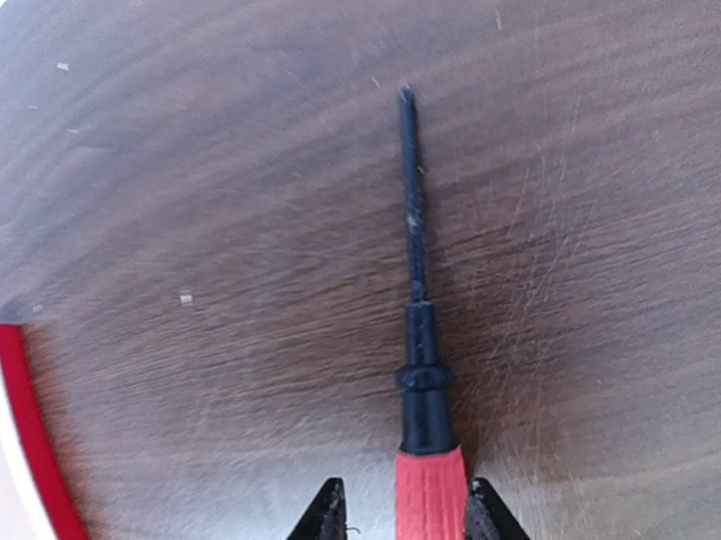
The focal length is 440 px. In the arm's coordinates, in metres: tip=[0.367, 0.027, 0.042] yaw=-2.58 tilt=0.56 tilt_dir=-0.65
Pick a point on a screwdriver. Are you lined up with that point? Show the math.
Screwdriver: pixel (431, 475)
Going straight down, the gripper lands at: (418, 478)
Gap right in the picture ≈ 0.004 m
Gap up in the picture ≈ 0.001 m
Picture right, in the arm's axes = (cos(yaw), sin(yaw)) = (cos(-2.58), sin(-2.58)) = (-0.846, -0.533)
Picture up, in the arm's axes = (-sin(yaw), cos(yaw)) = (0.533, -0.846)
Move = gap right × picture right + gap up × picture up = 0.004 × (-0.846, -0.533) + 0.001 × (0.533, -0.846) = (-0.003, -0.003) m
Goal = tip + move = (0.367, 0.027) + (-0.003, -0.003) = (0.364, 0.024) m
Distance to move = √((-0.003)² + (-0.003)²) = 0.004 m
Lined up (within 0.02 m)? 0.004 < 0.02, so yes
